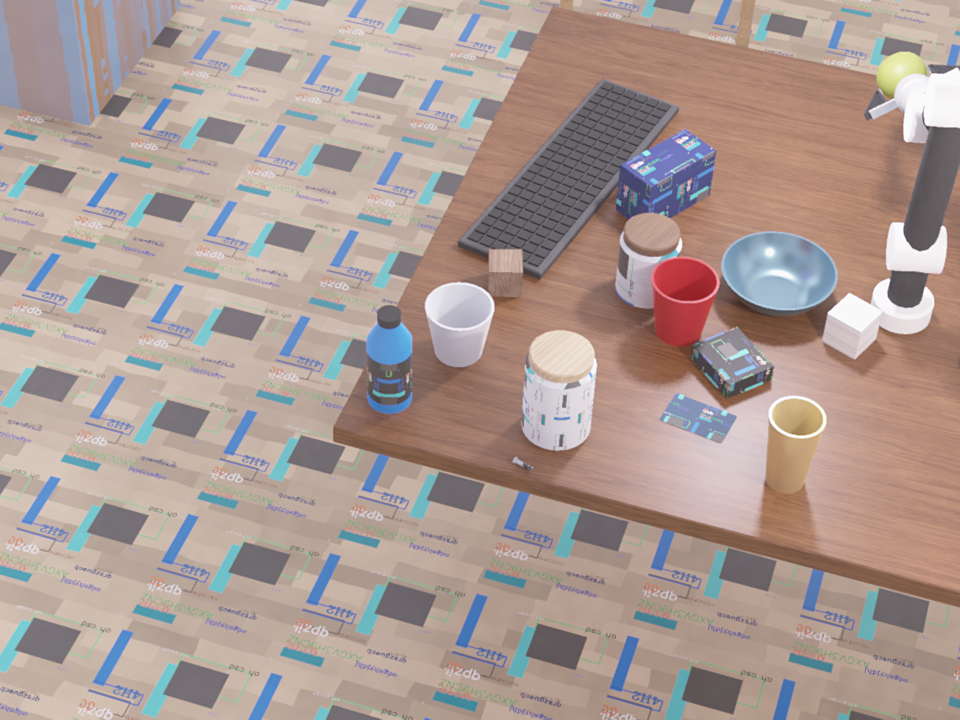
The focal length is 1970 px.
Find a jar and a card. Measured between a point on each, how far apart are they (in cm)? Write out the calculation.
Jar: pixel (644, 255), depth ≈ 258.4 cm
Card: pixel (698, 418), depth ≈ 251.2 cm
Gap in the image plane ≈ 22.1 cm
Depth gap = 258.4 − 251.2 = 7.2 cm
Distance = √(gap in the image plane² + depth gap²) = √(22.1² + 7.2²) = 23.2 cm
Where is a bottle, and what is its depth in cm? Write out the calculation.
Pixel: (389, 362)
Opposite edges: (367, 359), (411, 359)
Size in the image = 411 − 367 = 44 px
Real size ≈ 5.5 cm
Depth = focal length × real size / size in the image = 1970 × 5.5 / 44 = 246.2 cm
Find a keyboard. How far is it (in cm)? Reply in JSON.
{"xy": [569, 176], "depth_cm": 281.9}
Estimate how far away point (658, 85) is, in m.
3.001
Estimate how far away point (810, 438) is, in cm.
234.4
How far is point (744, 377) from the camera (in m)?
2.530
